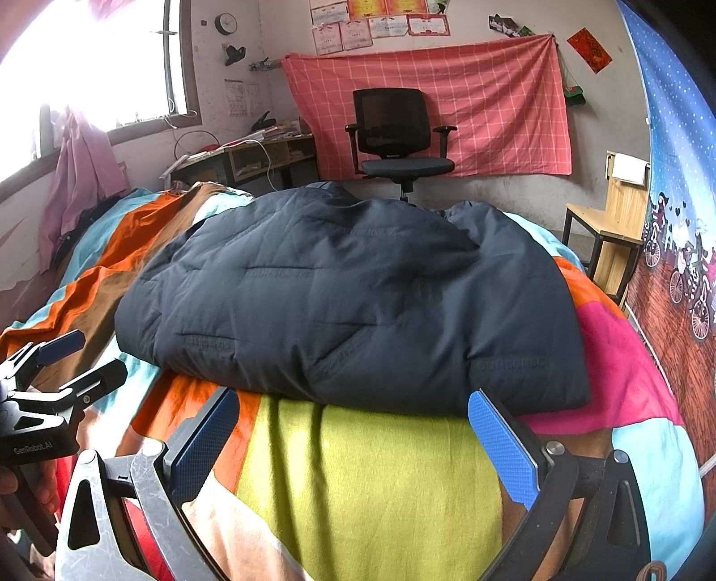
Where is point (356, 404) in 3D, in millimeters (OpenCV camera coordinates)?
(1, 67, 185)

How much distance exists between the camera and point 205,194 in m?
0.681

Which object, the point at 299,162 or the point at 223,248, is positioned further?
the point at 299,162

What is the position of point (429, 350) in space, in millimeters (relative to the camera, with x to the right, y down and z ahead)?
(46, 26, 164)

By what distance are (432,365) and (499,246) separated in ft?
0.458

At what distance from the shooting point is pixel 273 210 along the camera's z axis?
26.6cm

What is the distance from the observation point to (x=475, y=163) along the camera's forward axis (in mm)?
1501

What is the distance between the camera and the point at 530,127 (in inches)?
48.91

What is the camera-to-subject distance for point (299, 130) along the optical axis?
1574 millimetres

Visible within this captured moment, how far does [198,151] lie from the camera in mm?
1044

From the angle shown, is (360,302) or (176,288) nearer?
(360,302)

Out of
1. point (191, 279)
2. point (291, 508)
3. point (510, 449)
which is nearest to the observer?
point (510, 449)

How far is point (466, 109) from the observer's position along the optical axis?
1.307m

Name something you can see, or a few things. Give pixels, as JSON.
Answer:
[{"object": "wooden chair", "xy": [617, 223]}]

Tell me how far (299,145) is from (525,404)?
67.59 inches

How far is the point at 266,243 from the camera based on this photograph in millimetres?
224

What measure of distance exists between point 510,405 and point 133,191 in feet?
3.862

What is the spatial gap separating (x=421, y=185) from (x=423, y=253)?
5.796ft
